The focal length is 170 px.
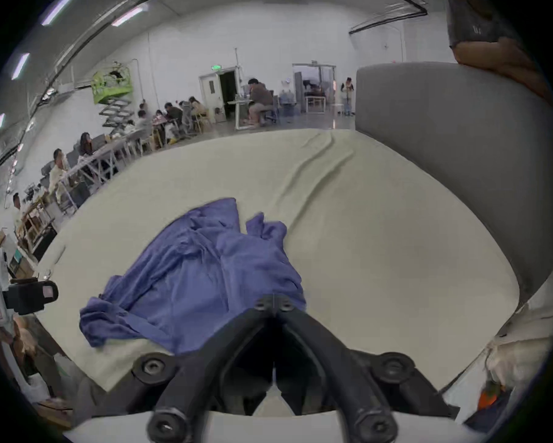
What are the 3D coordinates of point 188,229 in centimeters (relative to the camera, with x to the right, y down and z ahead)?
(-19.3, 1.8, 34.9)

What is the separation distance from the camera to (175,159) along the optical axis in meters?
0.904

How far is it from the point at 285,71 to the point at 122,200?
22.847 feet

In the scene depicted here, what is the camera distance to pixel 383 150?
29.65 inches

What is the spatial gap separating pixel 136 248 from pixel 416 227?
2.339 ft

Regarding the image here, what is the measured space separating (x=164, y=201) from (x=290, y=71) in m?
7.020

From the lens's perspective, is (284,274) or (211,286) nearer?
(284,274)

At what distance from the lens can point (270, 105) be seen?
11.327 ft

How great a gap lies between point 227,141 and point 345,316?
1.156 meters

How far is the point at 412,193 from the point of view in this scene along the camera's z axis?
0.444 metres

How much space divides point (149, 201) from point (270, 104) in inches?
155.39

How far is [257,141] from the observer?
95.2 centimetres

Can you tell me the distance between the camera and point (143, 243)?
36.6 cm

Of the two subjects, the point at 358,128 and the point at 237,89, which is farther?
the point at 237,89

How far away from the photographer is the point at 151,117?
16.698ft

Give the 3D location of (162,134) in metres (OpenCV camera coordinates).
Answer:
(-3.204, -2.459, 3.802)

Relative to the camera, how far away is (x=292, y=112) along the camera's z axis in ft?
16.873

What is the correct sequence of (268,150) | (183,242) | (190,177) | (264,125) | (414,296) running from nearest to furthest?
(414,296) → (183,242) → (190,177) → (268,150) → (264,125)

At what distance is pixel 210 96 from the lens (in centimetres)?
515.7

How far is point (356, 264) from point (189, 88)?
7632 millimetres

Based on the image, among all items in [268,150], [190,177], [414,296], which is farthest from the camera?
[268,150]

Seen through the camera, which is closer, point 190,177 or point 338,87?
point 190,177

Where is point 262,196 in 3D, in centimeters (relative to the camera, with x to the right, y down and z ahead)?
(-3.9, -6.8, 47.5)
